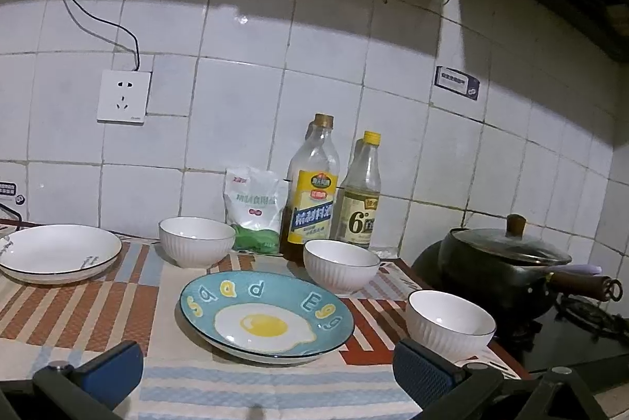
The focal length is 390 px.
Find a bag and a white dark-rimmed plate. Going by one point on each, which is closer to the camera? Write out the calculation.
Bag: pixel (253, 194), depth ≈ 68.6 cm
White dark-rimmed plate: pixel (53, 253), depth ≈ 53.8 cm
Compare the depths: 53.8 < 68.6
Answer: white dark-rimmed plate
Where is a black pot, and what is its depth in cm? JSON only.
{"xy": [507, 272], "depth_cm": 54.8}
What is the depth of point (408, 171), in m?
0.74
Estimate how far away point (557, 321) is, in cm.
71.4
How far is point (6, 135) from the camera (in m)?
0.58
